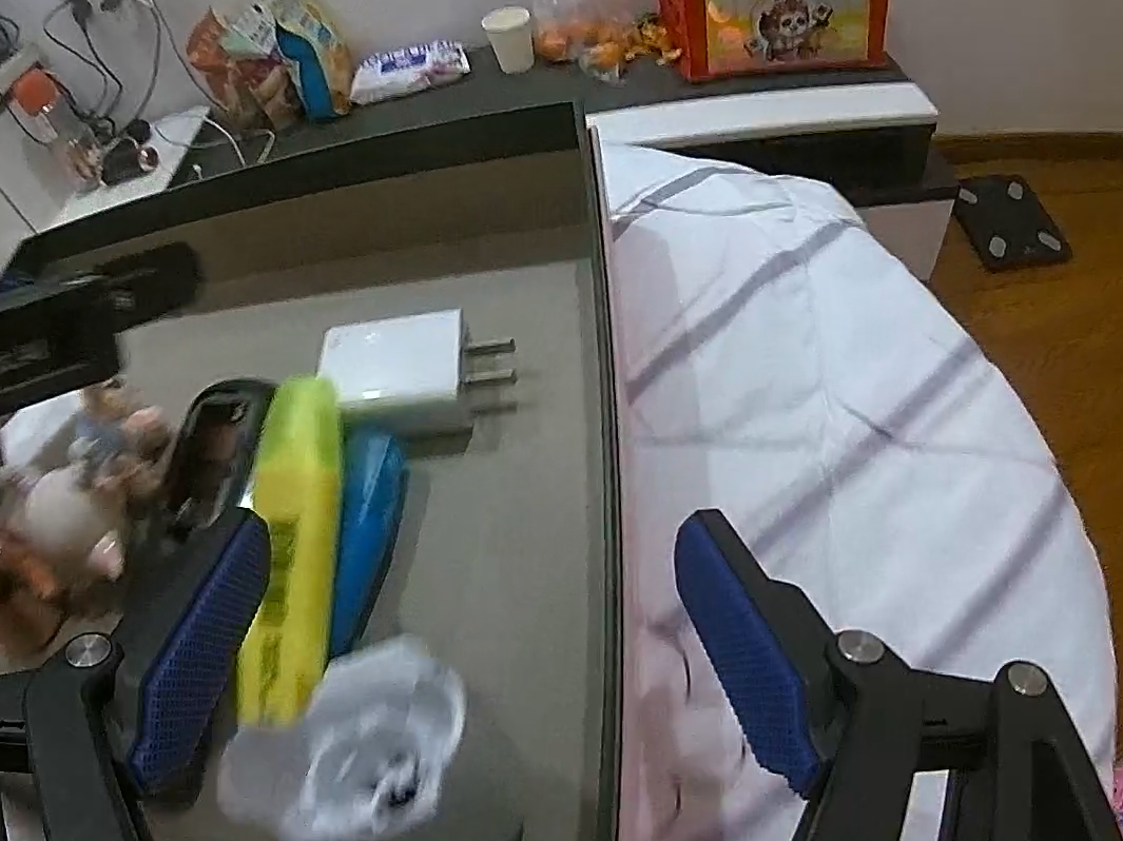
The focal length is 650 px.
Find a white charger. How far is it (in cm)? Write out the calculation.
Pixel: (398, 368)
Endpoints: (408, 316), (427, 439)
Apparent size = √((427 - 408)² + (439 - 316)²) = 124 px
Actual size ≈ 4.0 cm
Depth = focal length × actual size / apparent size = 650 × 4.0 / 124 = 21.0 cm
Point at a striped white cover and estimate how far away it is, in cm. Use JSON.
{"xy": [851, 389], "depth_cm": 17.6}
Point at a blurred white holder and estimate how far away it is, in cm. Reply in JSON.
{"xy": [366, 747], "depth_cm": 11.6}
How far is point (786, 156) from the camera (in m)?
0.771
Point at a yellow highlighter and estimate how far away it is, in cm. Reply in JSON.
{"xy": [292, 526], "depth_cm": 16.2}
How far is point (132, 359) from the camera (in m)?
0.273
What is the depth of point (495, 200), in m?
0.234
